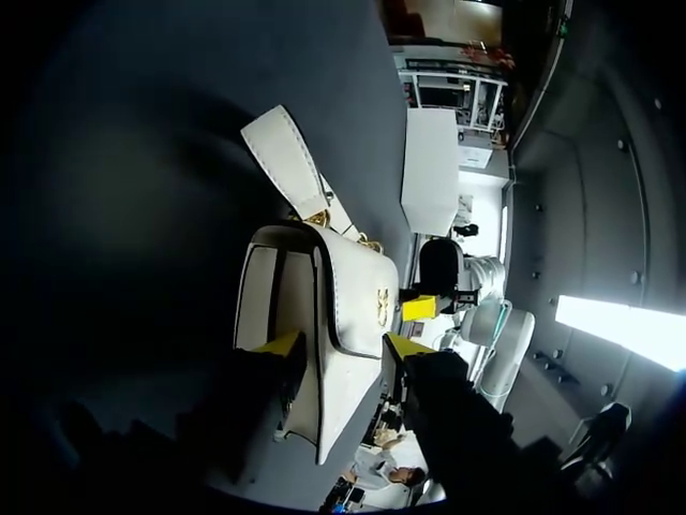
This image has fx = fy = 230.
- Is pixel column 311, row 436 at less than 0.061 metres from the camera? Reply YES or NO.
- NO
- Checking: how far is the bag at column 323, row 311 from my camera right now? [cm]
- 10.6 centimetres
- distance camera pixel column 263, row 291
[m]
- 0.113 metres
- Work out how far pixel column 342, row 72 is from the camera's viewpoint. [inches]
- 7.3 inches
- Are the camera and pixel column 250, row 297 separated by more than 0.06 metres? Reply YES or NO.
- YES
